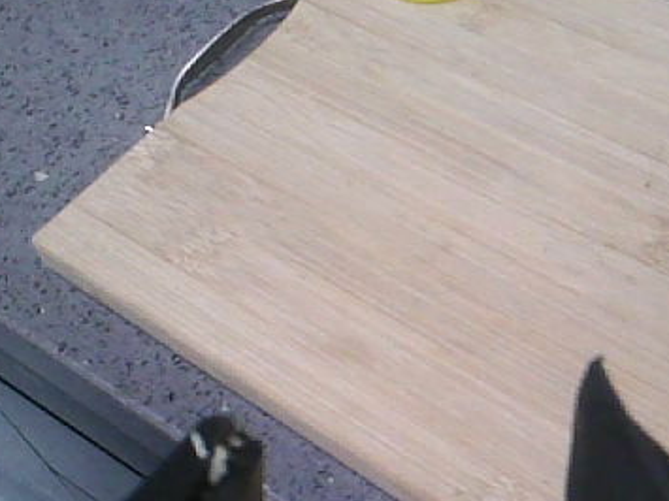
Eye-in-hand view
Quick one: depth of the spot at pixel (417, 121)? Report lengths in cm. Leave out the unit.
35.6

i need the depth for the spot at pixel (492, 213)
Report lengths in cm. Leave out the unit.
32.8

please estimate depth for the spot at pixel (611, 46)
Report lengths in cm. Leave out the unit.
37.1

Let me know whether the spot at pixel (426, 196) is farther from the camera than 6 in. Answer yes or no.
Yes.

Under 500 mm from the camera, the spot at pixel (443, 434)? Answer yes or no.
Yes.

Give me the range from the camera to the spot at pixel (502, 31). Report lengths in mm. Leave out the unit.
381

